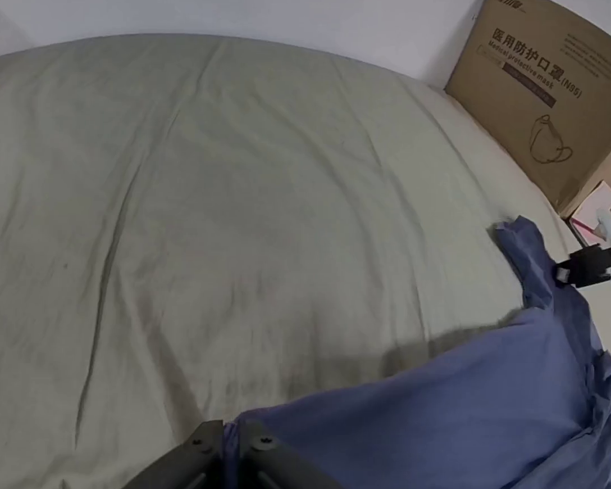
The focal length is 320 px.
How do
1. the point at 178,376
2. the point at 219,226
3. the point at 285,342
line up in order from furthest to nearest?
the point at 219,226 → the point at 285,342 → the point at 178,376

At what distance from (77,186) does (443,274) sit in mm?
371

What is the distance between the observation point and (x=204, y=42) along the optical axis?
64.2 centimetres

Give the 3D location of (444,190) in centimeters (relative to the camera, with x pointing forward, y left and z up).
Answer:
(44.4, -20.4, 8.2)

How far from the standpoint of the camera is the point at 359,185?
36.9 cm

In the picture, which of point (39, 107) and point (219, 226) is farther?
point (39, 107)

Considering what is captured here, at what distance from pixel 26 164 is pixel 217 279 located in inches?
10.13

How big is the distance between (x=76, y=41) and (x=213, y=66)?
424 millimetres

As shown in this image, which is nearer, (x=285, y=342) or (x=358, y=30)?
(x=285, y=342)

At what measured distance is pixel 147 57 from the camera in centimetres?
51.0

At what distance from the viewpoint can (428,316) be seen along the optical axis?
272 millimetres

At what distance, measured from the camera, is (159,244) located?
23.0 cm

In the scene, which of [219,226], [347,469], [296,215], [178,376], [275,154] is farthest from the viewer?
[275,154]

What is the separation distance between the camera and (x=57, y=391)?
5.31 inches

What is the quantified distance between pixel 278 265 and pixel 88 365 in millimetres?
158

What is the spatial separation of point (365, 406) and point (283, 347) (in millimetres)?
68

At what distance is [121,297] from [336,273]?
17.0 centimetres

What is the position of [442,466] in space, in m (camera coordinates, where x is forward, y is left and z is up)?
(0.164, -0.098, -0.135)

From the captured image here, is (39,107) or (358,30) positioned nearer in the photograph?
(39,107)

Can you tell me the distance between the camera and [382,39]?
2.825ft

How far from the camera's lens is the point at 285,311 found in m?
0.227

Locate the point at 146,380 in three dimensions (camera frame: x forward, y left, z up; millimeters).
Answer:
(162, 93, -81)

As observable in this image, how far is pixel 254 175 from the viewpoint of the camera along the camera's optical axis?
1.057ft
